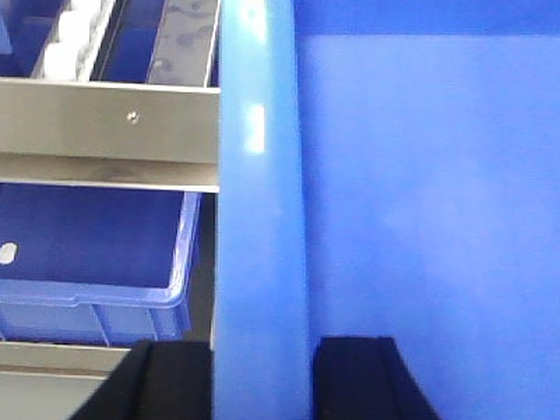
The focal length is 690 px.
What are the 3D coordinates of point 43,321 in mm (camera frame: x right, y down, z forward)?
(-299, 141, 871)

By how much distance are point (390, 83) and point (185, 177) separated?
222mm

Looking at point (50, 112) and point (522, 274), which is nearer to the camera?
point (522, 274)

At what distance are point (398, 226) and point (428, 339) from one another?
0.050 meters

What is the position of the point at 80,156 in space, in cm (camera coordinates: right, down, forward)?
(-14.3, -3.8, 48.8)

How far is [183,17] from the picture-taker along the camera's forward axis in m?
0.459

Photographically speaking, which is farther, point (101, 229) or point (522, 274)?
point (101, 229)

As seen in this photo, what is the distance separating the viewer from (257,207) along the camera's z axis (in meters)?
0.117

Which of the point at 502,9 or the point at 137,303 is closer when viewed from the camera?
the point at 502,9

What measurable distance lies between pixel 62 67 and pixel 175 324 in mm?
474

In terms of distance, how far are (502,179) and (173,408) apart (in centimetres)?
24.1

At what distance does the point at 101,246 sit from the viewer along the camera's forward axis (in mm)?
911

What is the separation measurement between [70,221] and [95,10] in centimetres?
50.5

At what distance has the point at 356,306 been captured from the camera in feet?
0.870

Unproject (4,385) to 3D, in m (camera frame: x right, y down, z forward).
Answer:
(-0.425, 0.272, 1.067)

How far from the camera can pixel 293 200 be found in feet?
0.375

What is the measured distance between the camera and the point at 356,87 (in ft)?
1.053

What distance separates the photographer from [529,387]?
0.266 meters

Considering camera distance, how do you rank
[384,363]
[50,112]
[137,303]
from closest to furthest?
[384,363] → [50,112] → [137,303]

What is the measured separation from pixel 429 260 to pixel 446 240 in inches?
0.47

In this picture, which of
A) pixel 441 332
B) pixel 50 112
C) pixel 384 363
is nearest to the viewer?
pixel 384 363

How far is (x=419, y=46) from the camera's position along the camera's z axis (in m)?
0.321

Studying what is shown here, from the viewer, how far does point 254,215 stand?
115 mm
